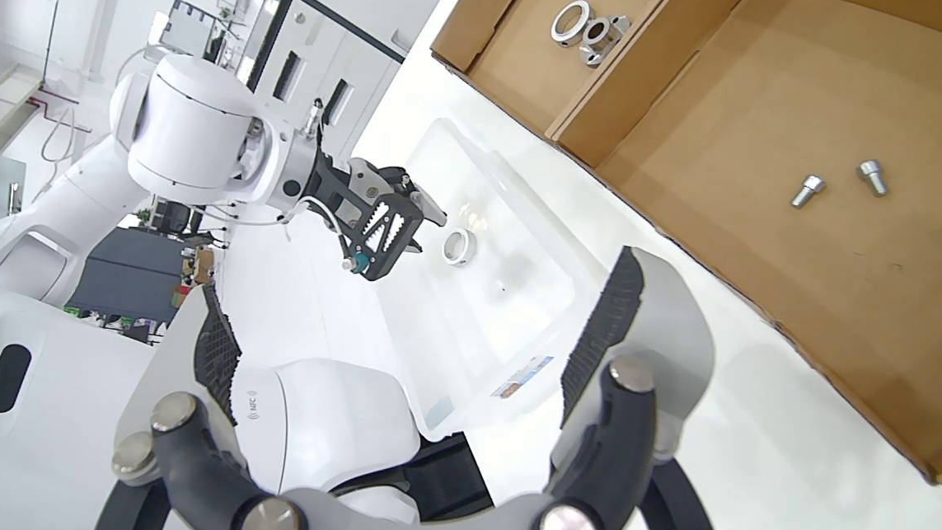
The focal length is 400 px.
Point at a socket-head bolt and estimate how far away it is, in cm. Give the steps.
Location: (808, 191)
Endpoints: (792, 206), (820, 177)
Apparent span = sqrt((820 - 792)^2 + (206 - 177)^2) = 40 px
Actual span: about 2.4 cm
Depth = focal length * actual span / apparent span = 400 * 2.4 / 40 = 24.0 cm
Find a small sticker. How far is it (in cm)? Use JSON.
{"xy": [525, 375], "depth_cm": 33.2}
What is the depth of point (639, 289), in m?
0.083
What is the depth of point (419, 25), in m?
0.989
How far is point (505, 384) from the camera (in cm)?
33.3
